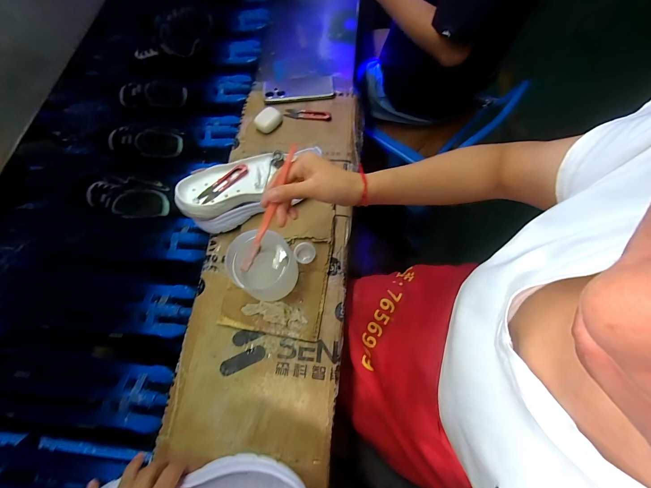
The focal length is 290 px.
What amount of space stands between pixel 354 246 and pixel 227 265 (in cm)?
89.6

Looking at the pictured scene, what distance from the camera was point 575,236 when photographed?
0.734 feet

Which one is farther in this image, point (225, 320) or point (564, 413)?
point (225, 320)

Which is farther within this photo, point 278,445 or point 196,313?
point 196,313

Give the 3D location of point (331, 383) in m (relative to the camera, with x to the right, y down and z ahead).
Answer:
(0.010, 0.207, 0.432)

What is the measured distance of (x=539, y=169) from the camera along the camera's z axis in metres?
0.339

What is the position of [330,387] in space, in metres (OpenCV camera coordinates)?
(0.007, 0.211, 0.430)

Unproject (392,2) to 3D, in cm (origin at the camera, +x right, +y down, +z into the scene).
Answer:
(14.0, -50.0, 60.5)

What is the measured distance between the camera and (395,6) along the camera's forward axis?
0.600 meters

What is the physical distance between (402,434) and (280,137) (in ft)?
1.928

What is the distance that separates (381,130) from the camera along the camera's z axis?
0.885 meters

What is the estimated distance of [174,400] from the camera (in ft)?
1.411

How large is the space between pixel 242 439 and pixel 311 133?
0.559 metres

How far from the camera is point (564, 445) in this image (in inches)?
6.65

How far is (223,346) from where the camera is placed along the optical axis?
1.504 ft

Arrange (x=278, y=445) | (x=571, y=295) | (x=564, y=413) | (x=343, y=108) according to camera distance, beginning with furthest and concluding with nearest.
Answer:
(x=343, y=108) → (x=278, y=445) → (x=571, y=295) → (x=564, y=413)

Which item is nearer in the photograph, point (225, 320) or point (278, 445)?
point (278, 445)

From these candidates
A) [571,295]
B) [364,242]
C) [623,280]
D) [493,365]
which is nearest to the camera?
[623,280]

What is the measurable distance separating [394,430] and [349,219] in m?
0.348

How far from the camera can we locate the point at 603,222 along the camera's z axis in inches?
8.24

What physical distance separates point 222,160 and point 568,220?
66.1cm

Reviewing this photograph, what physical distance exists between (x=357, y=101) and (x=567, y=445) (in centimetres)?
66.8

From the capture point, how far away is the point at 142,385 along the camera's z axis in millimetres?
482
